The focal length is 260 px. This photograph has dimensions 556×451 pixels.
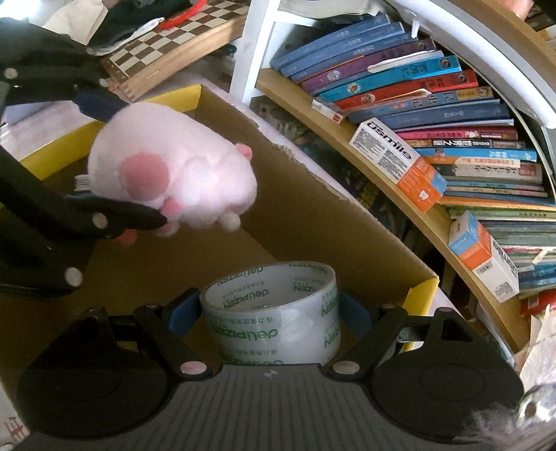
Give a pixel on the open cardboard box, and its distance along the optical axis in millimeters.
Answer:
(313, 208), 178 millimeters

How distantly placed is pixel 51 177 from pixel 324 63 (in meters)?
0.396

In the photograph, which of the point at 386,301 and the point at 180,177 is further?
the point at 386,301

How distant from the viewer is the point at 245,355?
0.105 m

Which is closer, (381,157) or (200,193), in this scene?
(200,193)

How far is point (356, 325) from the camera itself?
0.108 metres

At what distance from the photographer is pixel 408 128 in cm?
31.1

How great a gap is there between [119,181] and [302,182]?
115 millimetres

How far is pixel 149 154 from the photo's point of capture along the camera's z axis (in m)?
0.100

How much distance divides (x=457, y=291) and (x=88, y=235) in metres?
0.544

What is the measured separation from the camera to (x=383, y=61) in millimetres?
277

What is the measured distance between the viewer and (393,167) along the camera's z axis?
30.7cm

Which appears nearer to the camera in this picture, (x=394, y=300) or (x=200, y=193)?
(x=200, y=193)

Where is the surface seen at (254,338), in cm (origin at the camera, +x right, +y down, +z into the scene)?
(-0.6, 4.5, 10.2)

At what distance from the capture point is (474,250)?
0.259 m

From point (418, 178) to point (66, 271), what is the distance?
352 millimetres

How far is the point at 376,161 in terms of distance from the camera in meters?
0.321

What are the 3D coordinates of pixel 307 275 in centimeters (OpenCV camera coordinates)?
(2.3, 2.7, 15.6)
